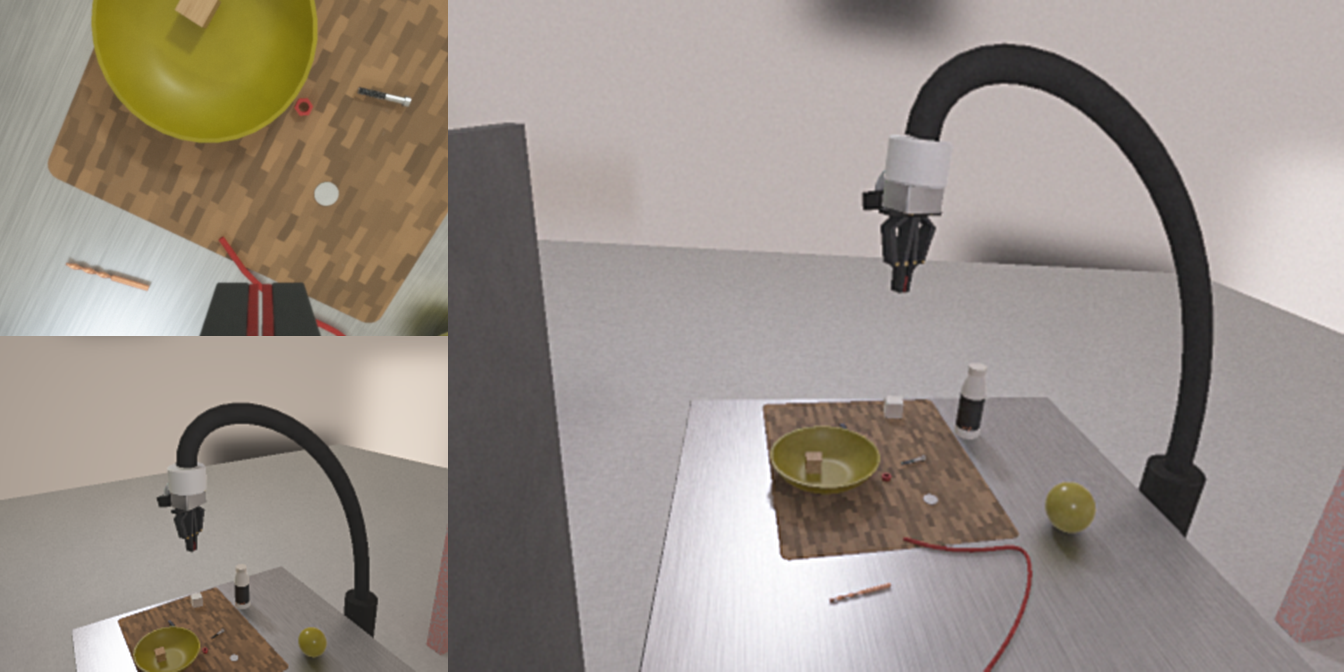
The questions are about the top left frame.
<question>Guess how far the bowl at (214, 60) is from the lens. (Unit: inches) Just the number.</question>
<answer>14.8</answer>
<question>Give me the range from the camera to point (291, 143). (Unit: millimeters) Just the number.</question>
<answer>388</answer>
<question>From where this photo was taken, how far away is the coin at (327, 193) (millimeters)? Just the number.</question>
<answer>393</answer>
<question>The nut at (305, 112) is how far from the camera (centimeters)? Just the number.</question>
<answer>37.5</answer>
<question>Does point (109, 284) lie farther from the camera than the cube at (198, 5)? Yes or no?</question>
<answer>Yes.</answer>
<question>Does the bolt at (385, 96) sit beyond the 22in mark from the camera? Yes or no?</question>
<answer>No.</answer>
